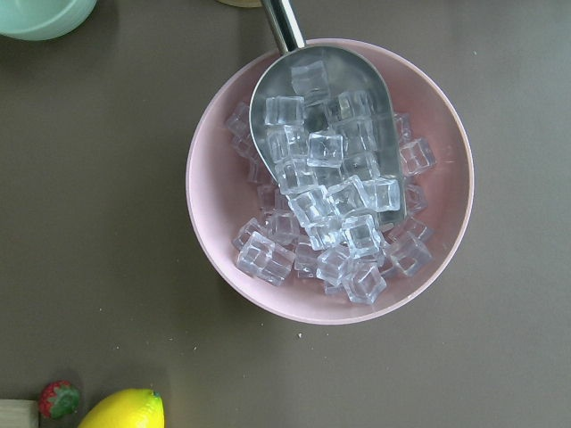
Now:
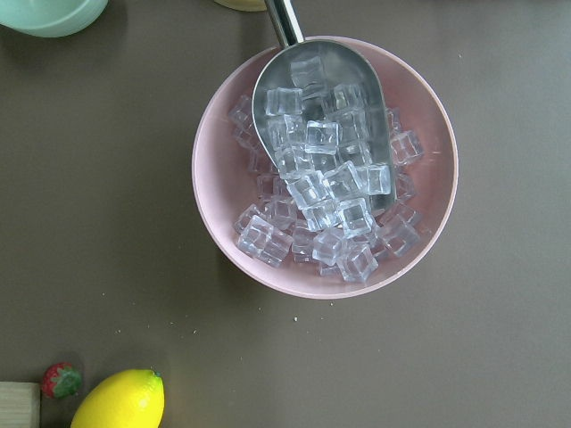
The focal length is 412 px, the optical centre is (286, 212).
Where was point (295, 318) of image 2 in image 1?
[300, 334]
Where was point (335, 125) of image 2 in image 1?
[340, 137]
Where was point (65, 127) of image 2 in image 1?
[56, 135]
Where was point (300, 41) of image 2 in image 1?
[300, 46]
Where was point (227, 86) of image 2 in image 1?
[224, 93]
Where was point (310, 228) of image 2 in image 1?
[313, 246]
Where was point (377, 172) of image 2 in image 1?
[386, 187]
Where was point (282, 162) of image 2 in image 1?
[283, 176]
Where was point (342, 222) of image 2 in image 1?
[347, 240]
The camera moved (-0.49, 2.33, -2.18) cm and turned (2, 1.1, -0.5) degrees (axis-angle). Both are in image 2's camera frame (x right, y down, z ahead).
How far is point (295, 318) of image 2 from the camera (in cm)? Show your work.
In image 1: (300, 334)
Lens distortion: small
With the camera's turn undone = (300, 334) rotated by (-2, -1.1, 0.5) degrees = (291, 350)
Disparity in y = 350 - 318 = 32 px
Pixels from centre = 350 - 212 = 138 px
Depth = (focal length * move down - pixels from centre * move ahead) / disparity = (412 * 2.33 - 138 * (-2.18)) / 32 = (959.96 - (-300.84)) / 32 = 1260.8 / 32 = 39.4 cm
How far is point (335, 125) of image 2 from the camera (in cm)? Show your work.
In image 1: (340, 137)
Lens distortion: small
With the camera's turn undone = (340, 137) rotated by (-2, -1.1, 0.5) degrees = (332, 152)
Disparity in y = 152 - 125 = 27 px
Pixels from centre = 152 - 212 = -60 px
Depth = (focal length * move down - pixels from centre * move ahead) / disparity = (412 * 2.33 - (-60) * (-2.18)) / 27 = (959.96 - 130.8) / 27 = 829.16 / 27 = 30.7 cm
